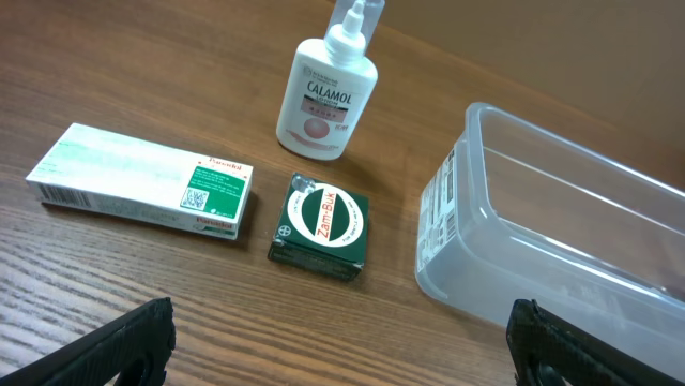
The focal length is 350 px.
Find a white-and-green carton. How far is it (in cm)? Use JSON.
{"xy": [110, 173], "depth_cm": 20.9}
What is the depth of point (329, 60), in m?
0.24
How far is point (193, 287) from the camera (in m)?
0.21
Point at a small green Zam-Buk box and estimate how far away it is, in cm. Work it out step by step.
Position in the image: (319, 236)
Edges: (281, 215), (366, 241)
Size in pixels = √((366 − 281)² + (241 − 215)²) = 89 px
Actual size ≈ 6.1 cm
Depth = focal length × actual size / size in pixels = 350 × 6.1 / 89 = 24.0 cm
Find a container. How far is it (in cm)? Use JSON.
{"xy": [552, 228], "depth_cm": 33.6}
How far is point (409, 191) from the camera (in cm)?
32.7
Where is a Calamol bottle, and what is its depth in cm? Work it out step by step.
Position in the image: (334, 75)
Edges: (293, 67), (372, 88)
Size in pixels = √((372 − 293)² + (88 − 67)²) = 82 px
Actual size ≈ 6.0 cm
Depth = focal length × actual size / size in pixels = 350 × 6.0 / 82 = 25.6 cm
